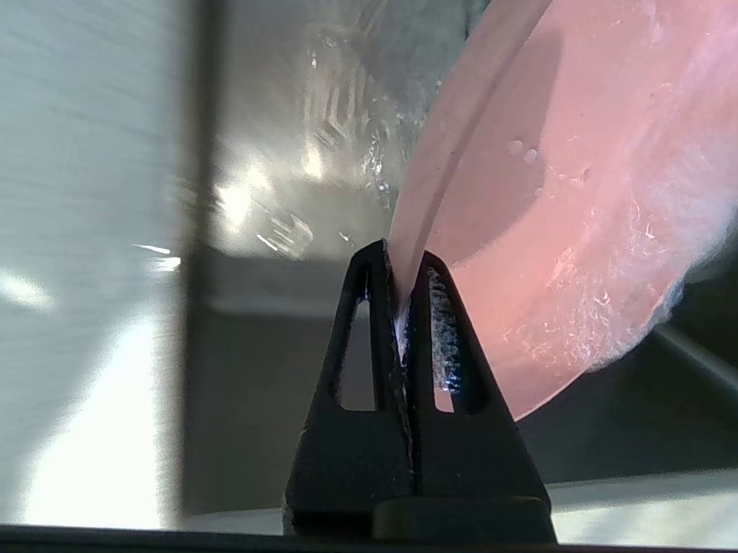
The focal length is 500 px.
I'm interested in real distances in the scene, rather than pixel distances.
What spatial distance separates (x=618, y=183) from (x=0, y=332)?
232mm

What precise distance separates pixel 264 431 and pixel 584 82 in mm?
249

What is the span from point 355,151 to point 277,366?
175 millimetres

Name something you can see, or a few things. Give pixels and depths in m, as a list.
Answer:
- plate (603, 193): 0.177 m

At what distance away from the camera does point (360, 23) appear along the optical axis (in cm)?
35.3

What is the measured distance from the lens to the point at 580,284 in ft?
0.617

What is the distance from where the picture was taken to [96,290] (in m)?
0.202

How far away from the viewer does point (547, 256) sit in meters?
0.176

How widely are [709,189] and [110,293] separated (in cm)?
24.2

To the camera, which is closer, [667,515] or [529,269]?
[529,269]

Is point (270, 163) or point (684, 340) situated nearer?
point (270, 163)

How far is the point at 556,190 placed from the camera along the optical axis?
16.6 cm

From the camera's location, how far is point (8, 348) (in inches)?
7.07

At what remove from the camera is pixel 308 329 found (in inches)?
16.04

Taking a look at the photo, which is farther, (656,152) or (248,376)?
(248,376)

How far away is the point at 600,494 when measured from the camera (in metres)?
0.340

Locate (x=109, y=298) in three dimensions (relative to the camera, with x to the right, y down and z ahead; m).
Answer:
(-0.110, 0.009, 0.204)

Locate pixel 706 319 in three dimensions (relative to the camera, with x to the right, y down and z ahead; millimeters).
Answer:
(312, 40, 478)
